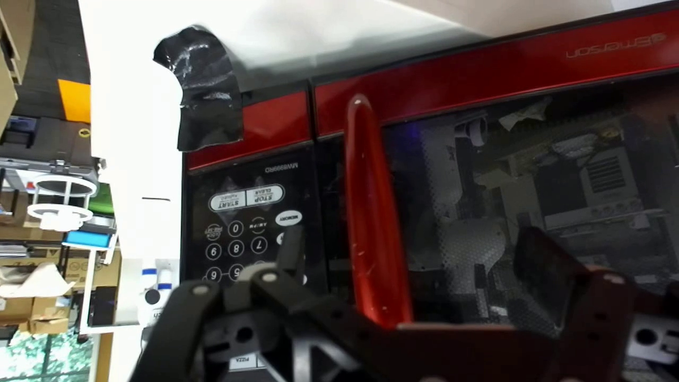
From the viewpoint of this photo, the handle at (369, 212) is 205 millimetres away.
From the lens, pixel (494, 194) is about 227 millimetres away.
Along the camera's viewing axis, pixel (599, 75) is 213 millimetres out.
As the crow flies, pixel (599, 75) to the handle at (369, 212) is 147 millimetres.
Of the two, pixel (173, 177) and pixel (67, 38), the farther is pixel (67, 38).
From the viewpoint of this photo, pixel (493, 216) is 225 millimetres away.
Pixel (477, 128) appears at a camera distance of 234 millimetres.
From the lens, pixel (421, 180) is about 238 millimetres away.
